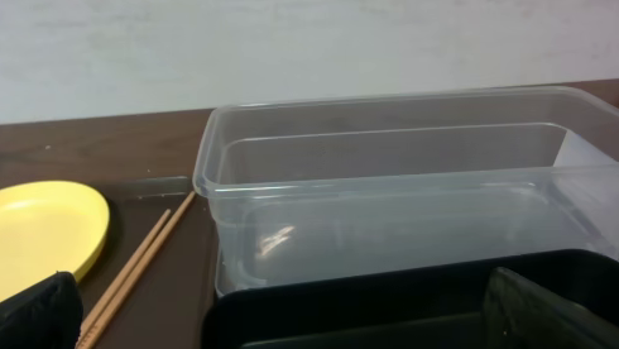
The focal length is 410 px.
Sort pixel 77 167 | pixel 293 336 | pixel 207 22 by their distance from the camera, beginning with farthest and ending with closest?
1. pixel 207 22
2. pixel 77 167
3. pixel 293 336

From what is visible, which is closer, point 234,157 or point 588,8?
point 234,157

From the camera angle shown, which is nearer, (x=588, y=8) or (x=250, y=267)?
(x=250, y=267)

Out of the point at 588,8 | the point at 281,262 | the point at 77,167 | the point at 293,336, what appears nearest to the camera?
the point at 293,336

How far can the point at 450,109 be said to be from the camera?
14.03 inches

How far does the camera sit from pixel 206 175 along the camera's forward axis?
0.861ft

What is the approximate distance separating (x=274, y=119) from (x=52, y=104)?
1.353 ft

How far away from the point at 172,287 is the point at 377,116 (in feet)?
0.710

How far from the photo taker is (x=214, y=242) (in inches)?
13.92

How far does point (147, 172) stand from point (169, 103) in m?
0.169

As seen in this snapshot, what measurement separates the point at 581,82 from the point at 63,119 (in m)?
0.767

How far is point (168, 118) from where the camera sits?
0.567 meters

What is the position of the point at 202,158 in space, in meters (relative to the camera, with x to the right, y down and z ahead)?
(-0.073, -0.011, 0.276)

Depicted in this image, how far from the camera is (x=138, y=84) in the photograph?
1.838ft

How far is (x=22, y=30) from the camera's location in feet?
1.648

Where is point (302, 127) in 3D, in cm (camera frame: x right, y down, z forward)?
(-0.7, -4.1, 35.0)

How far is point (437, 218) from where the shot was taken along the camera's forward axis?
27.8 centimetres

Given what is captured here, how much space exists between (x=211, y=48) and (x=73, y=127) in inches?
8.93

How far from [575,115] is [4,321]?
1.304ft

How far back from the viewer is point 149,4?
19.90 inches

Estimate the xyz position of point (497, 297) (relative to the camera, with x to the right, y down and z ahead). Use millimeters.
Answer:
(40, 26, 93)

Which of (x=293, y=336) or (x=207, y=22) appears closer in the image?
(x=293, y=336)

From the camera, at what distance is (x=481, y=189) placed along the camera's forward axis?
26.5cm
